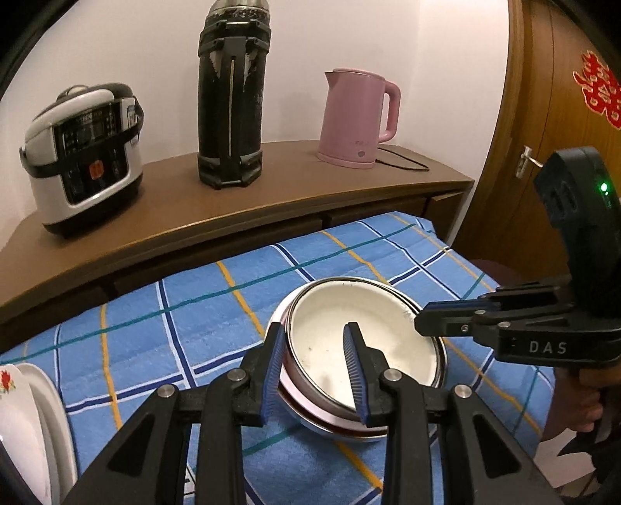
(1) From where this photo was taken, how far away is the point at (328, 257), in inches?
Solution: 11.8 in
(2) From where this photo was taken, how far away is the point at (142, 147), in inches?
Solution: 16.6 in
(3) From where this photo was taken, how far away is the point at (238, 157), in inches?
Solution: 12.2 in
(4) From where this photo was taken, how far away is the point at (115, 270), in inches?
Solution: 8.3 in
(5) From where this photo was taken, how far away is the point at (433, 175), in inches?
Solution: 22.8 in
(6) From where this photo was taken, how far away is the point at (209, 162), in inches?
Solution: 12.2 in
